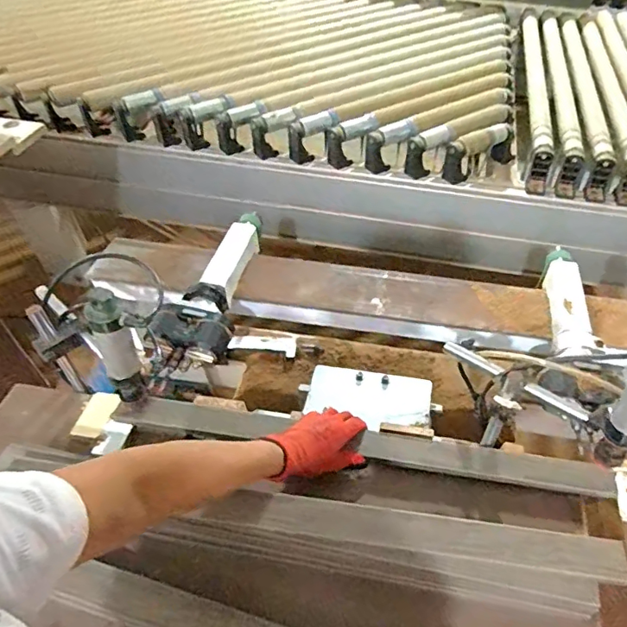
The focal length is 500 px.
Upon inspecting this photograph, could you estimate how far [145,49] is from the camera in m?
2.43

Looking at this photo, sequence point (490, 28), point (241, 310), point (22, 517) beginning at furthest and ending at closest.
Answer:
point (490, 28), point (241, 310), point (22, 517)

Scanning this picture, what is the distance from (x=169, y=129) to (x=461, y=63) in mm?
967

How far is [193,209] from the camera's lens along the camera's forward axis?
167.5 centimetres

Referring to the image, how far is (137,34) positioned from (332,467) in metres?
2.38

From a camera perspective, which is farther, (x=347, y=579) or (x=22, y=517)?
(x=347, y=579)

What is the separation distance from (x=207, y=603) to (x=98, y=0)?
2.61 meters

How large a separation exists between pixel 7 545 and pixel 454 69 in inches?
67.64

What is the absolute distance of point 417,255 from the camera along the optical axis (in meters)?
1.56

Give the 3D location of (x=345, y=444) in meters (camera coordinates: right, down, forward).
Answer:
(0.049, 0.191, 0.738)

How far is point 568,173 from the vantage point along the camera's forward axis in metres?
1.29

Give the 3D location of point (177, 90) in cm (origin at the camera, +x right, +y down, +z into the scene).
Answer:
(-40.1, -67.0, 154.8)

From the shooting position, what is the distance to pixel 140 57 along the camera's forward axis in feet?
8.11

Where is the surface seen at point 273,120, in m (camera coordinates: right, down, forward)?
(-0.105, -0.532, 1.396)

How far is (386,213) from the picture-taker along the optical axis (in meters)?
1.49

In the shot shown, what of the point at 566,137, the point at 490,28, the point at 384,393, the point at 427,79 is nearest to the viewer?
the point at 384,393

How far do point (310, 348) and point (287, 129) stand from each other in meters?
0.61

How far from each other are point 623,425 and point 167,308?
2.514ft

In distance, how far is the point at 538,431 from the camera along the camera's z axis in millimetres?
1191

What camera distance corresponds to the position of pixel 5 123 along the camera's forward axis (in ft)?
3.84

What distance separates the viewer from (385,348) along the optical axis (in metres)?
1.25

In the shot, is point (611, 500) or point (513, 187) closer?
point (611, 500)

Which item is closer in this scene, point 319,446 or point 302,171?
point 319,446
